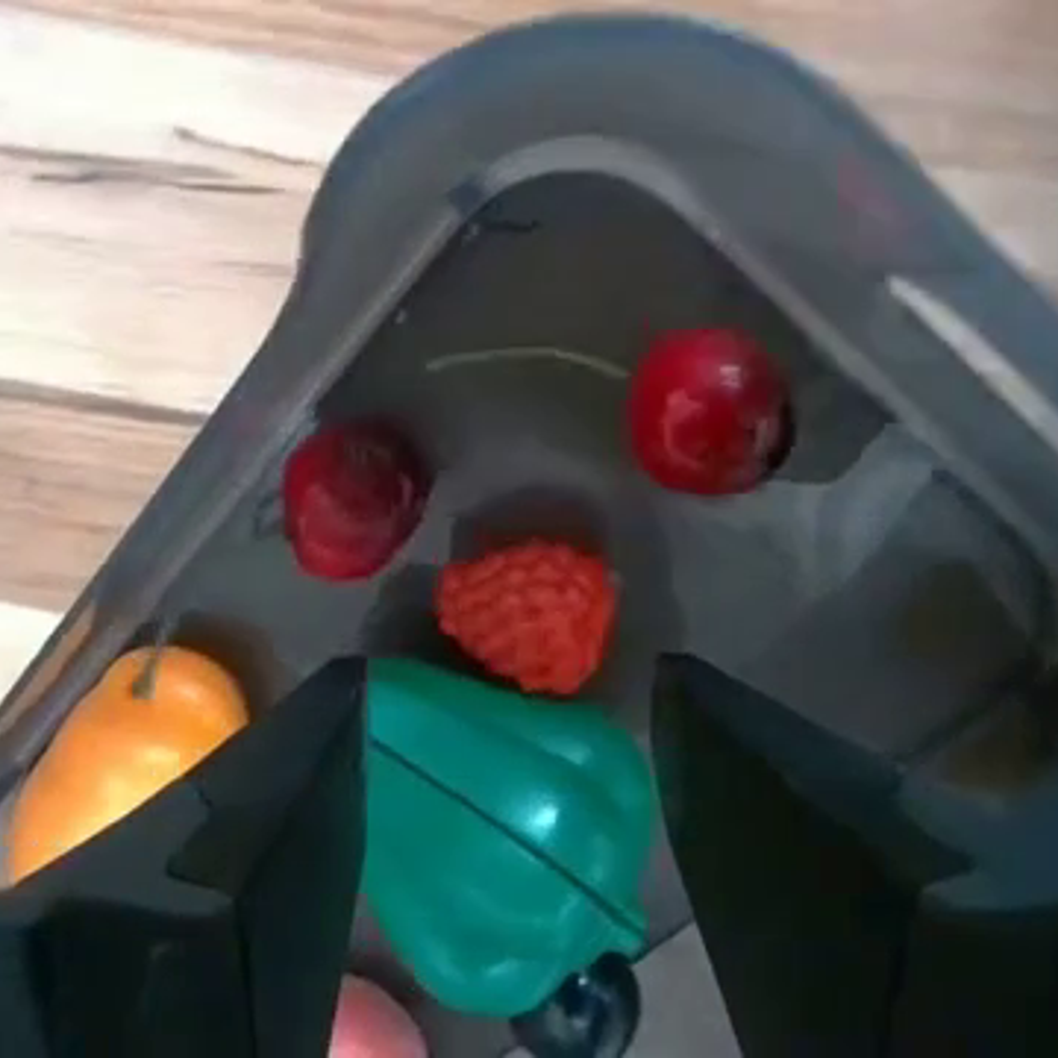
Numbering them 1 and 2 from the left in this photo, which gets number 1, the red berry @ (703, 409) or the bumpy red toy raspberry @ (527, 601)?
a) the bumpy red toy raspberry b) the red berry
a)
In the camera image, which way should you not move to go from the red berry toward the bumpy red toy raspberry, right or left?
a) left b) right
b)
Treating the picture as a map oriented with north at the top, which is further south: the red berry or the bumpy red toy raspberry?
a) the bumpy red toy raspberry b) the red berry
a)
